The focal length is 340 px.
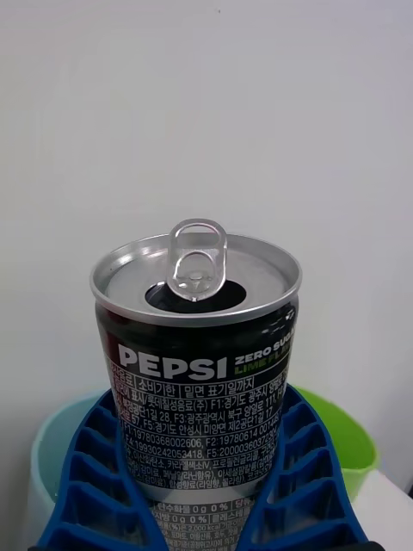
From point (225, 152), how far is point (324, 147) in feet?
0.458

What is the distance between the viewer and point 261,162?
35.6 centimetres

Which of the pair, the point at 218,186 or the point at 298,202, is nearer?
the point at 218,186

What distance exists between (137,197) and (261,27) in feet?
0.620

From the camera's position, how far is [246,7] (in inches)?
11.31

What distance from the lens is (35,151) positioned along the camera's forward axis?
0.246 m

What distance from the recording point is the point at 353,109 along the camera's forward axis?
39.3 centimetres

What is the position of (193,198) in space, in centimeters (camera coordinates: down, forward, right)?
(-7.7, 32.9, -1.2)

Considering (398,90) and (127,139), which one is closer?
(127,139)

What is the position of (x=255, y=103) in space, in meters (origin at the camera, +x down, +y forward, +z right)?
(-0.169, 0.327, 0.049)

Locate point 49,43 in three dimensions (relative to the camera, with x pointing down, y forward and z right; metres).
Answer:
(-0.160, 0.229, -0.106)

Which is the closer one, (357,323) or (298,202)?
(298,202)

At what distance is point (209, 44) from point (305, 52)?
4.34 inches

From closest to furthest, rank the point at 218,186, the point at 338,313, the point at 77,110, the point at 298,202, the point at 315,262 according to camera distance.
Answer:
the point at 77,110 < the point at 218,186 < the point at 298,202 < the point at 315,262 < the point at 338,313

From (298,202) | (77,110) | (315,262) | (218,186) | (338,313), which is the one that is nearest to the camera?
(77,110)

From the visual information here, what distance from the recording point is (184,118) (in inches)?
11.65

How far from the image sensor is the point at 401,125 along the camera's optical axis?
0.444m

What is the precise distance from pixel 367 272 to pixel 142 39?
0.452 metres

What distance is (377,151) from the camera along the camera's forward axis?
17.40 inches

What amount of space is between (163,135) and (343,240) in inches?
12.05

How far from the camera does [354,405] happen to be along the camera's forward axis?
671 mm

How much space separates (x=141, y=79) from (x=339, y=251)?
1.133 ft

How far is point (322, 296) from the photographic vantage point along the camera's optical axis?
496 millimetres
